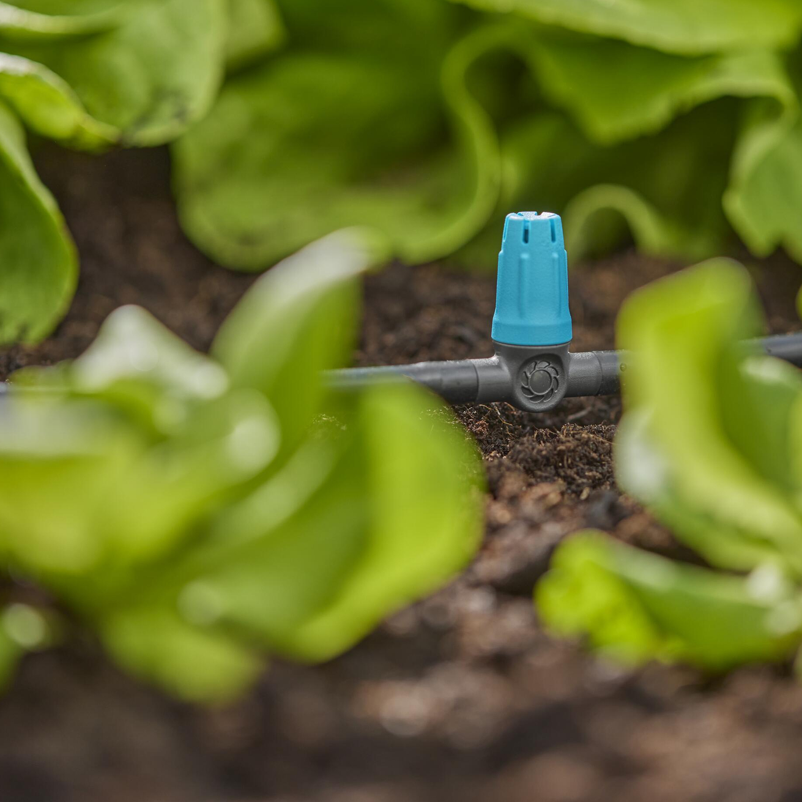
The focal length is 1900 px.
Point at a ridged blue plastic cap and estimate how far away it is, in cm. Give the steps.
Position in the image: (532, 282)
Edge pixels: (532, 211), (532, 344)
Apparent span = 344 - 211 = 133 px
True span: about 3.1 cm
Distance = focal length * true span / apparent span = 1900 * 3.1 / 133 = 44.3 cm
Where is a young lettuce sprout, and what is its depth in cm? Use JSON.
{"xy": [193, 479], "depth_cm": 28.8}
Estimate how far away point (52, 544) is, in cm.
29.0
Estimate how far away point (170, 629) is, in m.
0.29
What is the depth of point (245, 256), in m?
0.57
